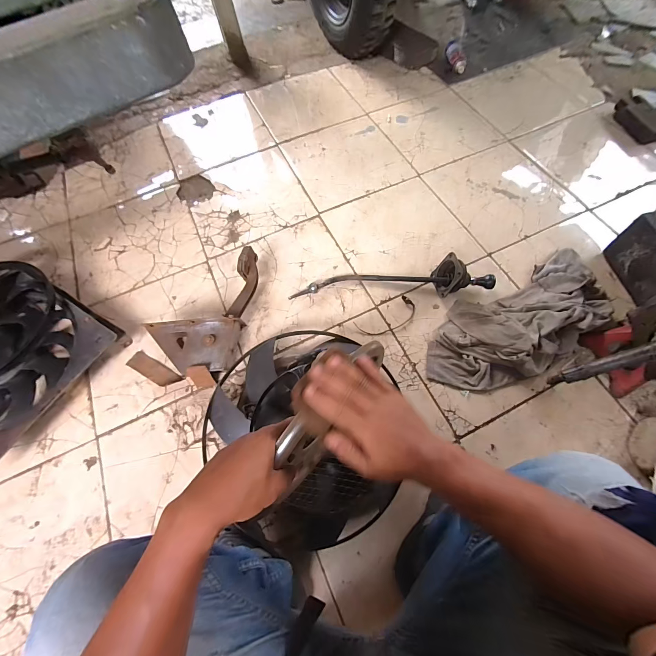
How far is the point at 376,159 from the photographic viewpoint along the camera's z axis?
1084 mm

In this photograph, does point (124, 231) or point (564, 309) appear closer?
point (564, 309)

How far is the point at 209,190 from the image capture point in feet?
3.54

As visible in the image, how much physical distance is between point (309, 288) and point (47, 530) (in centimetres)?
81.3

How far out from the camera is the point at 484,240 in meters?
0.93

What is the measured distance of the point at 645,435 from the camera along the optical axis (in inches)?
25.53

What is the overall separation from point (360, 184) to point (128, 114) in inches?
41.06

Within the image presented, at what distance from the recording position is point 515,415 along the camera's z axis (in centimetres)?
71.9

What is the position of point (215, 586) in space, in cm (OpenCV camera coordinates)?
(-12.2, 28.2, 33.5)

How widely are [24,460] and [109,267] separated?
0.56 m

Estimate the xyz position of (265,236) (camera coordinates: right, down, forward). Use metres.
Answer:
(-0.205, -0.306, 0.990)

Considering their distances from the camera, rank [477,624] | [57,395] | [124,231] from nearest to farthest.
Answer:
[477,624] → [57,395] → [124,231]

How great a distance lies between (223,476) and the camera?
27.9 cm

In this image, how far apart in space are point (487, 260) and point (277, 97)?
1075mm

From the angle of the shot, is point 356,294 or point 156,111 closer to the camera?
point 356,294

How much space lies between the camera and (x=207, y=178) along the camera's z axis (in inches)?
43.20

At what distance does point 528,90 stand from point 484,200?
0.60 m

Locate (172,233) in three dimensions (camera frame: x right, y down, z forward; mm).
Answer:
(-521, -323, 1014)

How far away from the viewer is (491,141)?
107.4 centimetres

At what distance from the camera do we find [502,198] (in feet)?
3.23

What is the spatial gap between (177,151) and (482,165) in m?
1.13

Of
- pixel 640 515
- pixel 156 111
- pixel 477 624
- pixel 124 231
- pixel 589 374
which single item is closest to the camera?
pixel 640 515

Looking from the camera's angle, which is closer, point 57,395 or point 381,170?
point 57,395
